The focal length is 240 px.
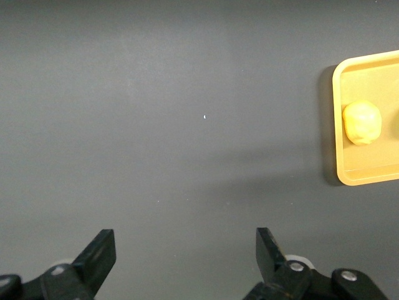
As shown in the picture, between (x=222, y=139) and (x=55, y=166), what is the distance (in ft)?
1.244

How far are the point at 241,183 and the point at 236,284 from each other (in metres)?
0.262

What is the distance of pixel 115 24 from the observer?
48.1cm

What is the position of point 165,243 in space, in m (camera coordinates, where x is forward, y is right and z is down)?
(0.578, -0.085, 0.217)

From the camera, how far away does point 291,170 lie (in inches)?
21.36

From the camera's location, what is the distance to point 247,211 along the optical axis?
562mm

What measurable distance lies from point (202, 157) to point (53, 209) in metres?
0.370

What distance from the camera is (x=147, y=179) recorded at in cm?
54.6

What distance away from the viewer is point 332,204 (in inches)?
22.01

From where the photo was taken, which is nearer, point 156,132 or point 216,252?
point 156,132

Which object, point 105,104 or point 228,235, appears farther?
point 228,235

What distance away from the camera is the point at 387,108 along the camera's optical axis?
51.2 centimetres

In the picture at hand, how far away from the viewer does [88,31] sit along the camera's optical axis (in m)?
0.483

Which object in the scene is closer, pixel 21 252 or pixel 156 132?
pixel 156 132

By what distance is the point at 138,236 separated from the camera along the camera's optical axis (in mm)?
575

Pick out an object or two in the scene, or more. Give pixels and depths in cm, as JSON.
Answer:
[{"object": "potato", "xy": [361, 123], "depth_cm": 47.6}]

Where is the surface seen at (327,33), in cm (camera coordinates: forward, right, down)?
(48.4, 25.4, -24.1)

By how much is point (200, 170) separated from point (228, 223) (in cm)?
14.7
